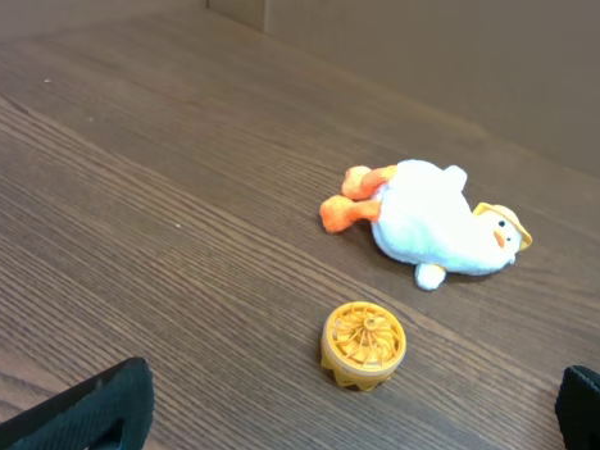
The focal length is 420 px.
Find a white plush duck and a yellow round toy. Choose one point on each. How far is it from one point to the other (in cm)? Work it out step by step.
White plush duck: at (437, 236), depth: about 30.9 cm
Yellow round toy: at (363, 335), depth: about 25.0 cm
Offset across the image: about 8.1 cm
Depth offset = 30.9 - 25.0 = 5.9 cm
Total distance = sqrt(offset across the image^2 + depth offset^2) = sqrt(8.1^2 + 5.9^2) = 10.0 cm
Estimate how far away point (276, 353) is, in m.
0.257
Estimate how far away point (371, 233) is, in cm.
36.0
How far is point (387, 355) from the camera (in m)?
0.246
